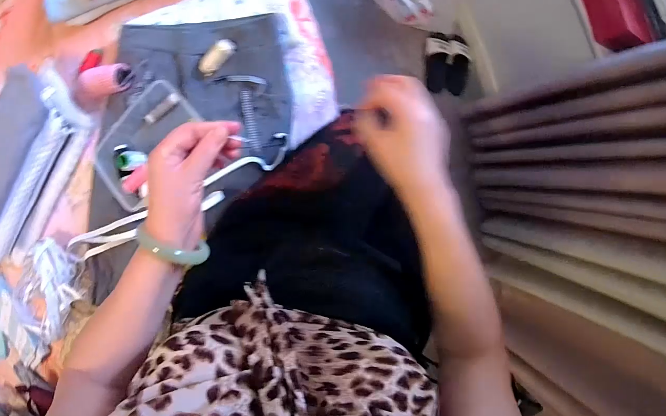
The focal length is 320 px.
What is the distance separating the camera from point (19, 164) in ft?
1.055

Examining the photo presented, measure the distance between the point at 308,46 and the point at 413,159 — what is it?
307 mm

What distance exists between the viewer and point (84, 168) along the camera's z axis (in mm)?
423

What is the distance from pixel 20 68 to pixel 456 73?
1.280 metres

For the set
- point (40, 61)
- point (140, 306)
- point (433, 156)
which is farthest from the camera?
point (40, 61)

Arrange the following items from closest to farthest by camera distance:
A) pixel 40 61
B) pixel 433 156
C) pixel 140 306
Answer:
pixel 140 306
pixel 433 156
pixel 40 61

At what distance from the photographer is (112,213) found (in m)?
0.412

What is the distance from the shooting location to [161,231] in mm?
260

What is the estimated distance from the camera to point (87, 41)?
0.405m

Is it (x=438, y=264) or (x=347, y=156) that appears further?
(x=347, y=156)

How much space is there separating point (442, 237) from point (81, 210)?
0.557 meters

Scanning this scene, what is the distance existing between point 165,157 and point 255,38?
264 mm

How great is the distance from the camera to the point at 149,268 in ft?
0.841

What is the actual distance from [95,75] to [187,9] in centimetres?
18.4

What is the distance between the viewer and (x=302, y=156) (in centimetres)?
46.6

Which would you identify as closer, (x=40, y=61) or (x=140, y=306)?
(x=140, y=306)

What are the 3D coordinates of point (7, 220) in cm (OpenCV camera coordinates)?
(-54.3, 2.7, 33.3)

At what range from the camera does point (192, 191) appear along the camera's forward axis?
262 mm

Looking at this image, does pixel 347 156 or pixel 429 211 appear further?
pixel 347 156

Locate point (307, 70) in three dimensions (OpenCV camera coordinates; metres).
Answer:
(-0.036, -0.221, 0.484)

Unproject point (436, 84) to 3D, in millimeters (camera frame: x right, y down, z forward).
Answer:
(402, -457, 1115)

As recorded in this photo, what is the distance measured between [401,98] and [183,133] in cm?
21.9

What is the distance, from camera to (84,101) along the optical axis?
404mm
